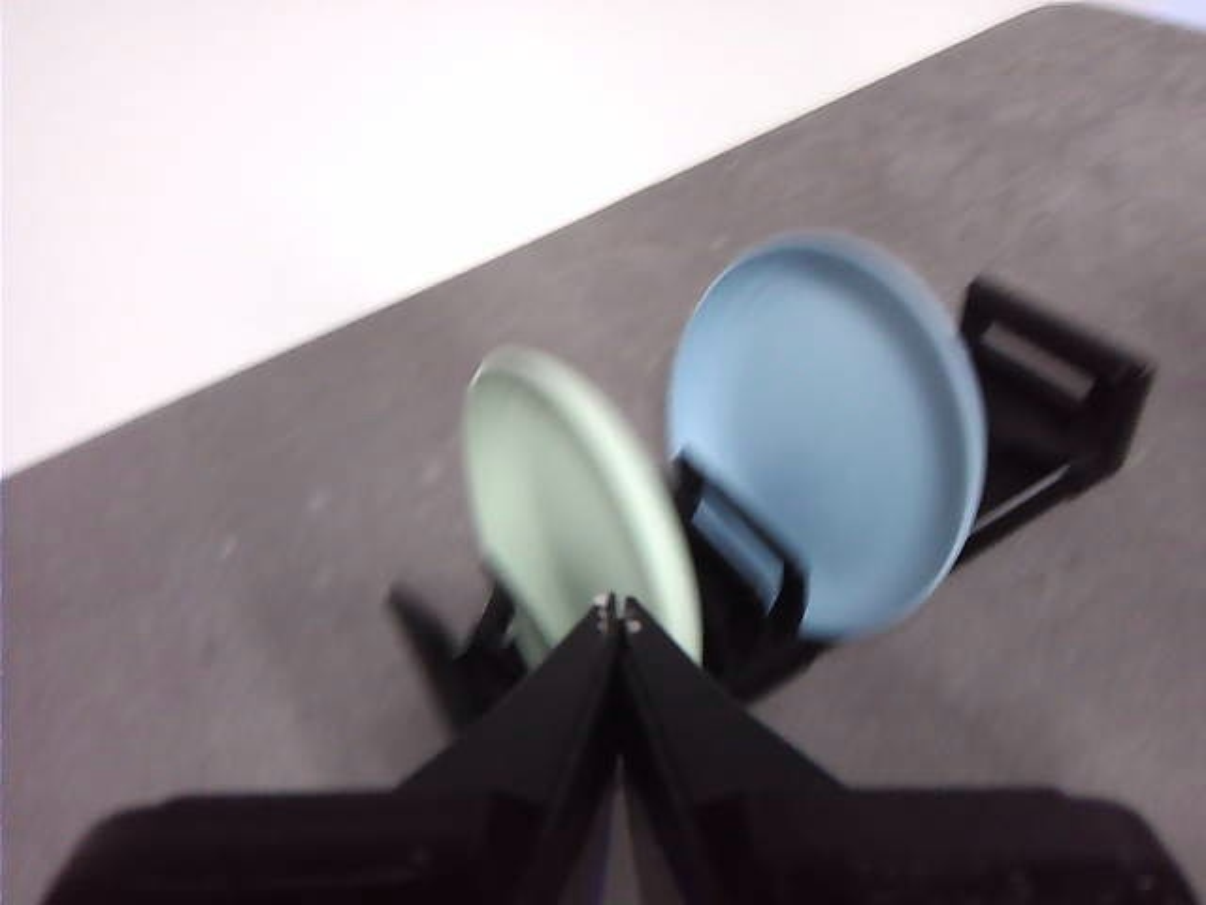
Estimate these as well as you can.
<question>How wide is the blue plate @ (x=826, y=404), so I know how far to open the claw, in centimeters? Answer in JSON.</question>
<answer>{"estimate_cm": 18.2}</answer>
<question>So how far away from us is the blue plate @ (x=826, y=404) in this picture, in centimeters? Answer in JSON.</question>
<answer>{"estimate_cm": 42.1}</answer>
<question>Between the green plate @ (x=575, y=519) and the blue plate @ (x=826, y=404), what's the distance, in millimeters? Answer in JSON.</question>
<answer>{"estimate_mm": 136}</answer>
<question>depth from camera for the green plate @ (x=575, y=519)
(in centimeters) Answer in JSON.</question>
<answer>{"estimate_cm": 41.6}</answer>
